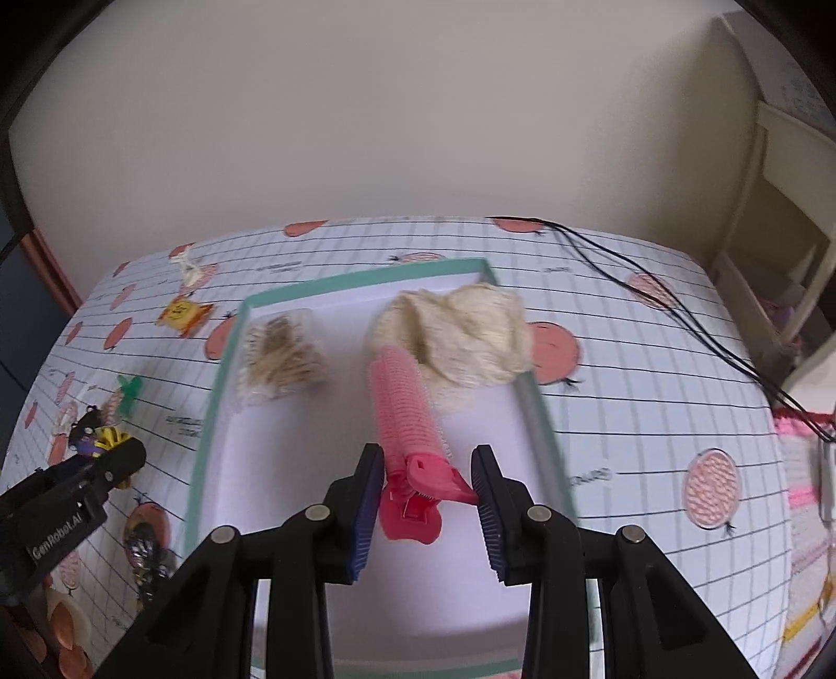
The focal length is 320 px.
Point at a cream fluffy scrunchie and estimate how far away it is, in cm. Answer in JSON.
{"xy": [468, 338], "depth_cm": 18.8}
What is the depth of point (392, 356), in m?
0.17
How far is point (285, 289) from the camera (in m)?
0.27
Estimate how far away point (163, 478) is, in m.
0.20
